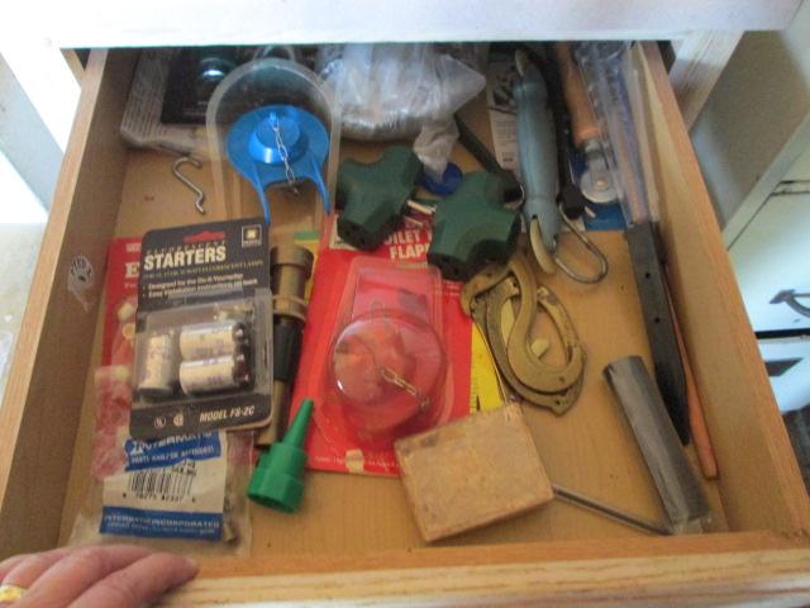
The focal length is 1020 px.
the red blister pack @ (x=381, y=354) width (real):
0.11 meters.
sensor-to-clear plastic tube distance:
0.74 meters.
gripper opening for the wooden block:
0.06 meters.
